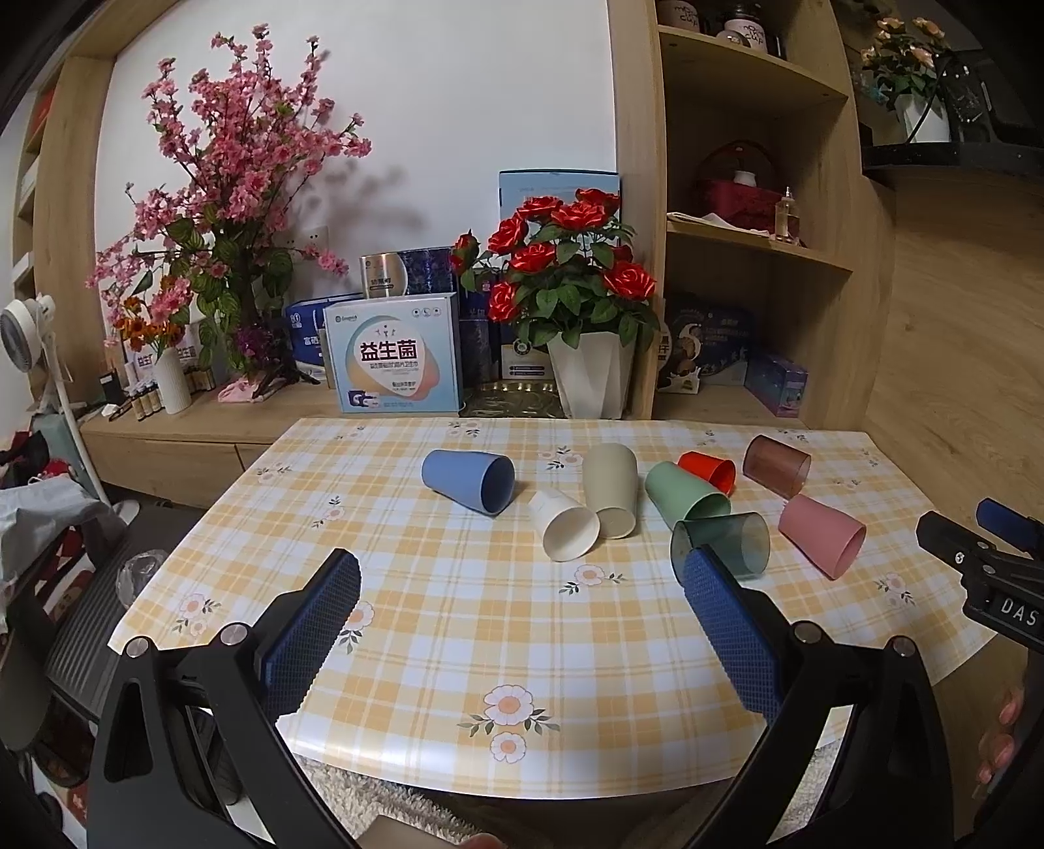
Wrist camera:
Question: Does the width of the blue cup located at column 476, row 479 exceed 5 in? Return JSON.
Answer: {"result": false}

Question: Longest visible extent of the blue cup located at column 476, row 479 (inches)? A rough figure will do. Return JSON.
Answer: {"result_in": 5}

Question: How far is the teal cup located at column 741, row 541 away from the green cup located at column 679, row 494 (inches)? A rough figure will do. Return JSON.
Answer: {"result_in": 4}

